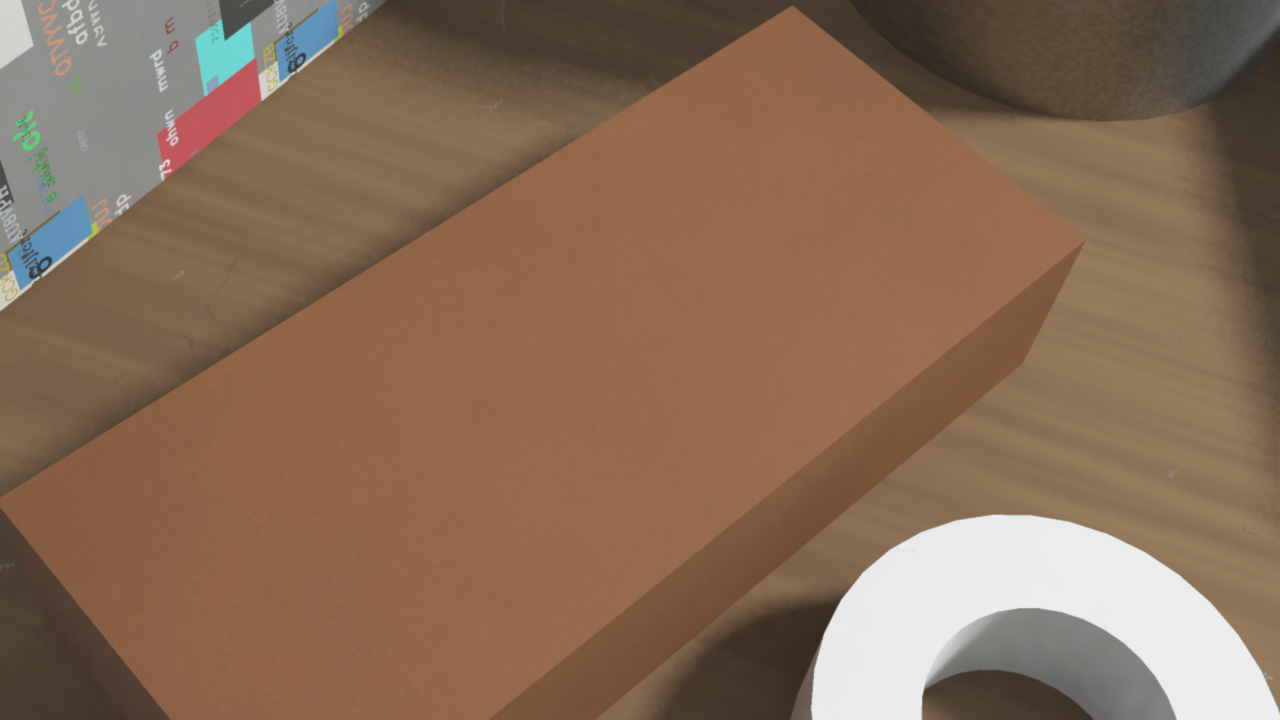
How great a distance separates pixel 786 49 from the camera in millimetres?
245

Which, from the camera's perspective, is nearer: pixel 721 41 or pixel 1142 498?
pixel 1142 498

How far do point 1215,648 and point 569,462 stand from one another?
3.33 inches

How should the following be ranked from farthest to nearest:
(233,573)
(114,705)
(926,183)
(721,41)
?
(721,41) → (926,183) → (114,705) → (233,573)

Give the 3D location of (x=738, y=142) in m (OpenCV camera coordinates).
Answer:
(0.014, -0.031, 0.234)

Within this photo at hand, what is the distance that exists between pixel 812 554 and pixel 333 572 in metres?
0.073

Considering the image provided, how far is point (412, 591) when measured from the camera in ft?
0.625

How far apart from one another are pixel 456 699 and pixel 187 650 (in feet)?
0.099

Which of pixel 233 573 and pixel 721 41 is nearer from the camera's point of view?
pixel 233 573

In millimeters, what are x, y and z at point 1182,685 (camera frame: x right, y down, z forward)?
(67, 40, 206)

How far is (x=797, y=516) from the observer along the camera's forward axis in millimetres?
220

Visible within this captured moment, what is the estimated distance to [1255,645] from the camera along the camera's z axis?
232mm

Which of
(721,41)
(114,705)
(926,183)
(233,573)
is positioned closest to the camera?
(233,573)

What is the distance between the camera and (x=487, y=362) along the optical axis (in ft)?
0.686

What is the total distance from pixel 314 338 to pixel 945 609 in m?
0.086

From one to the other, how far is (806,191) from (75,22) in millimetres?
101

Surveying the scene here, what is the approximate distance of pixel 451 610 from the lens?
0.190 metres

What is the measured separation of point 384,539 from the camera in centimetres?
19.4

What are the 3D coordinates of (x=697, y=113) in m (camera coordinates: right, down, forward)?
(0.008, -0.035, 0.236)

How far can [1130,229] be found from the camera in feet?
0.895

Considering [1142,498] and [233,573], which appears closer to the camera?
[233,573]

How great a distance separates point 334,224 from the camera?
257 millimetres
